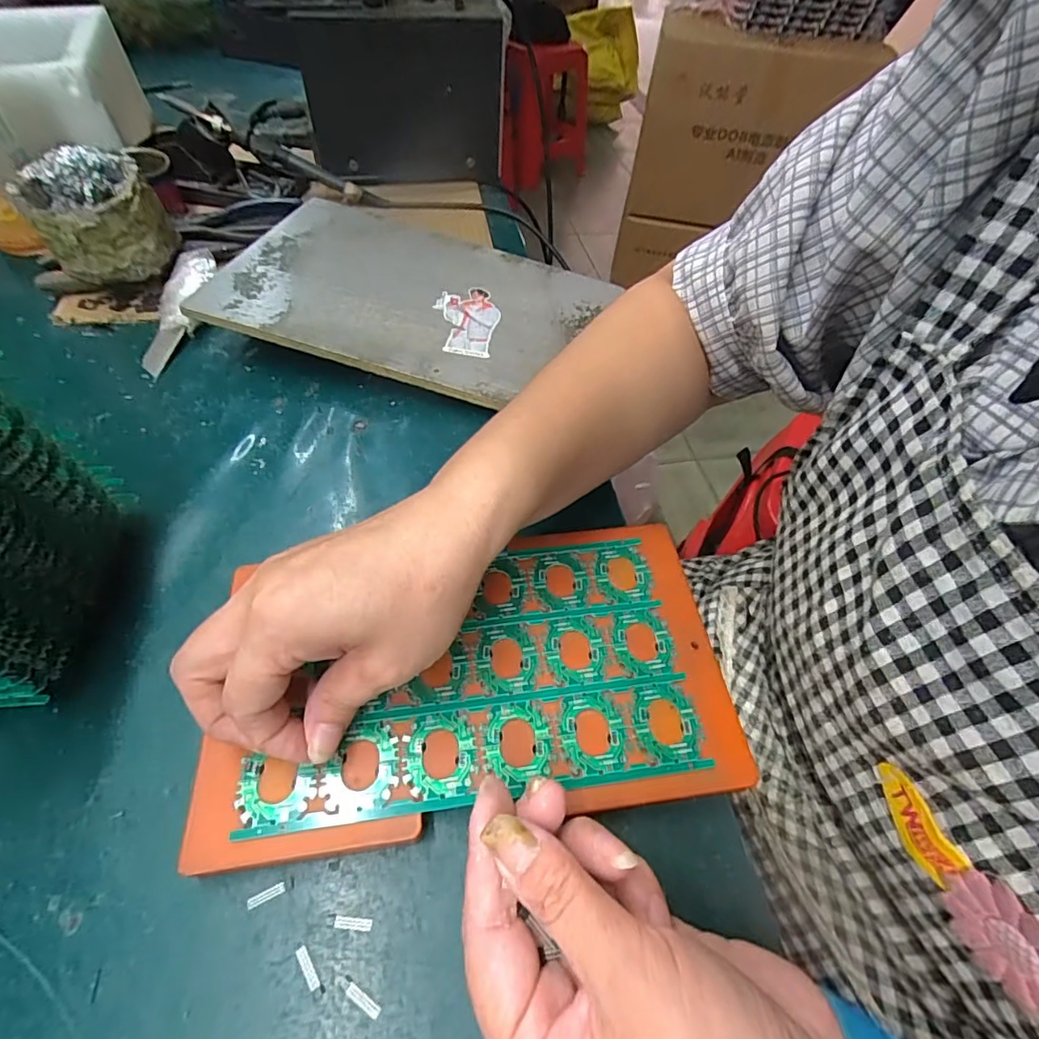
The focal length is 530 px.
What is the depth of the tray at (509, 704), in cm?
25.7
